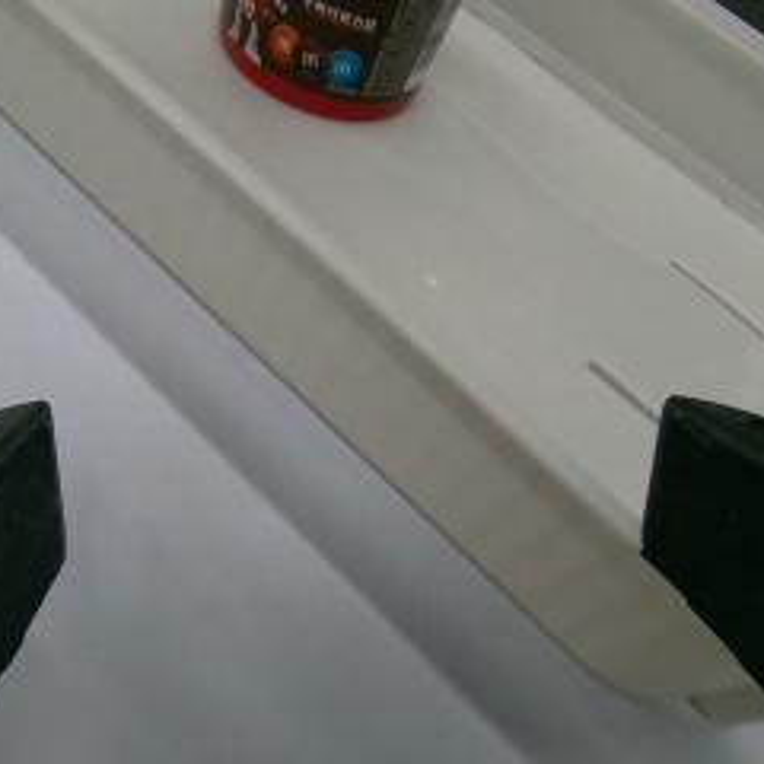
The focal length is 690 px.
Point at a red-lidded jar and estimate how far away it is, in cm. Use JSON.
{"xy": [335, 55], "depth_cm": 18.6}
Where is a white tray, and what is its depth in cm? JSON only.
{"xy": [631, 227], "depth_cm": 22.2}
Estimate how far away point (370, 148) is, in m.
0.203
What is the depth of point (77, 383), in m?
0.137
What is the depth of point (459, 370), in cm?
11.7
